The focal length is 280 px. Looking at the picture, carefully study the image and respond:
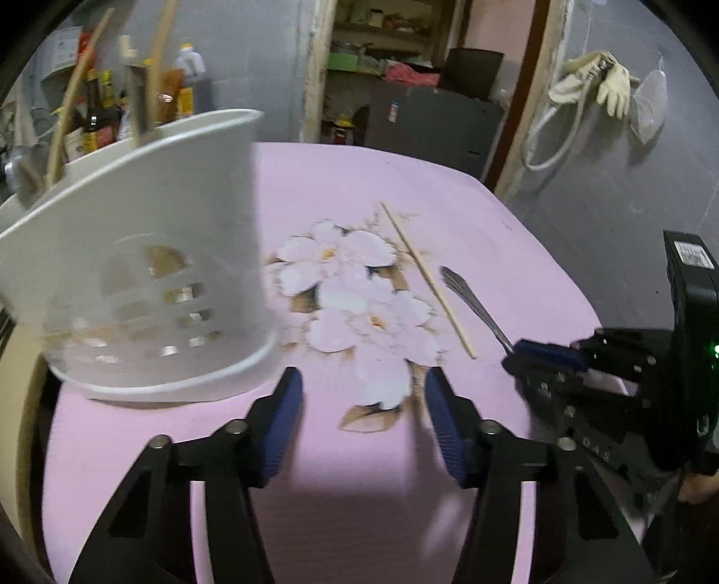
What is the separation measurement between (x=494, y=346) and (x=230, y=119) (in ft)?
0.677

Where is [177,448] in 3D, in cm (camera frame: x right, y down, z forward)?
(-5.6, 4.5, 6.2)

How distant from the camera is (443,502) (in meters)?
0.108

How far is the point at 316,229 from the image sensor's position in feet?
0.793

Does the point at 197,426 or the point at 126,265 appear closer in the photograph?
the point at 126,265

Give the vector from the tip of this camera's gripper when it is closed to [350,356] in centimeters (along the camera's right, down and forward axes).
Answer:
(-0.6, -0.3, 3.0)

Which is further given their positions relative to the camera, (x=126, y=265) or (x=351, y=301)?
(x=351, y=301)

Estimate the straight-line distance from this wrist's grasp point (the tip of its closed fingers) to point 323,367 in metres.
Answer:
0.032

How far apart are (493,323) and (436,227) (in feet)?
0.421

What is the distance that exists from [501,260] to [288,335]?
0.726ft

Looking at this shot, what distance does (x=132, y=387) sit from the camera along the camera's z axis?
10.4 cm

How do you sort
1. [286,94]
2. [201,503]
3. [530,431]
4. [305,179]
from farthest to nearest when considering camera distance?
[286,94] → [305,179] → [530,431] → [201,503]

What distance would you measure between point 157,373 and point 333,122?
198.7cm

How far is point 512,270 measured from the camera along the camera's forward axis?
0.250m

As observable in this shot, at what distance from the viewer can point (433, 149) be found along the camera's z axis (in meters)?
1.082

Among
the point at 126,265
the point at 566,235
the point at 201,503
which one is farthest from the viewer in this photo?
the point at 566,235

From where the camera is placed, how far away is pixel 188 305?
0.089 m

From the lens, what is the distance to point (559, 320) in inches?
8.27

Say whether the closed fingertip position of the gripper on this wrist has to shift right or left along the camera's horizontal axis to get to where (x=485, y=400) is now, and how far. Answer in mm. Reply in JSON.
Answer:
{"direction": "right", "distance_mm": 78}

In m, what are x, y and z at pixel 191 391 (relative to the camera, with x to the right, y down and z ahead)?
(-0.087, 0.045, 0.118)

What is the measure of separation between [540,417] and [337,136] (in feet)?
5.866

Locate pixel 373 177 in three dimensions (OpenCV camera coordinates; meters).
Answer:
(0.016, -0.165, 0.338)

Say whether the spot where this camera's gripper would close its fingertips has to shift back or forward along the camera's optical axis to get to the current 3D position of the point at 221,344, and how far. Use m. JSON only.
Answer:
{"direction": "back", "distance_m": 0.018}

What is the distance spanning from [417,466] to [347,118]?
6.744 ft

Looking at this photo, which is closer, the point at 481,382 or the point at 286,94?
the point at 481,382

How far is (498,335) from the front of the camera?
189mm

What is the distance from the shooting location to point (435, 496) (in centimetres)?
11.1
